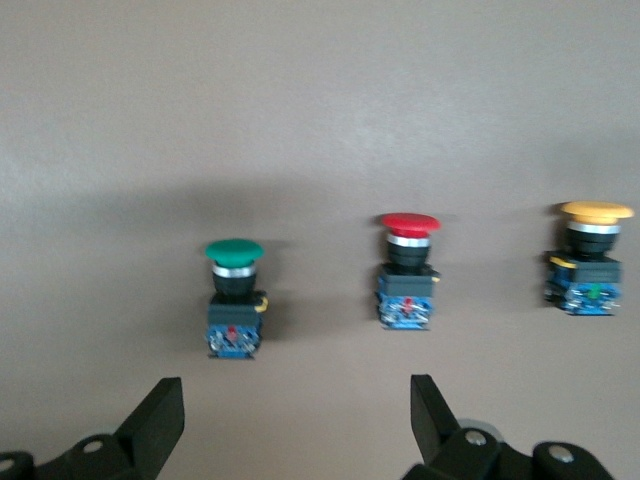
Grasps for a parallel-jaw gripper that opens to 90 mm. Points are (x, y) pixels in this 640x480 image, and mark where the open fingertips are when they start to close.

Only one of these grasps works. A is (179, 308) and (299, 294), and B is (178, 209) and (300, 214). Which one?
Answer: A

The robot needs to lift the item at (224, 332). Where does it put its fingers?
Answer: [[200, 295], [283, 295]]

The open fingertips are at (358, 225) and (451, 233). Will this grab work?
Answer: Yes

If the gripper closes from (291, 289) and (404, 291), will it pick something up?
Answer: No

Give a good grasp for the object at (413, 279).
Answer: [[362, 266], [446, 268]]

